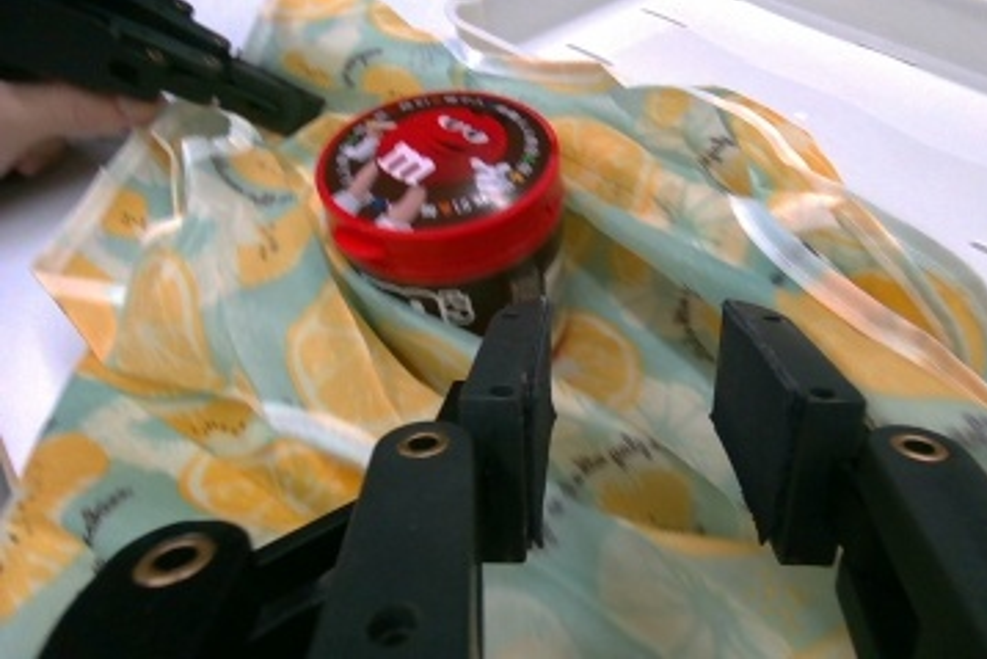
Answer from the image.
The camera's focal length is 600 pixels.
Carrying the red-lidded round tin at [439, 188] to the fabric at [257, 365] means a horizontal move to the left in the frame.
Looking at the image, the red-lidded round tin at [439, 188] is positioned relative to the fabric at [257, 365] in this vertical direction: up.
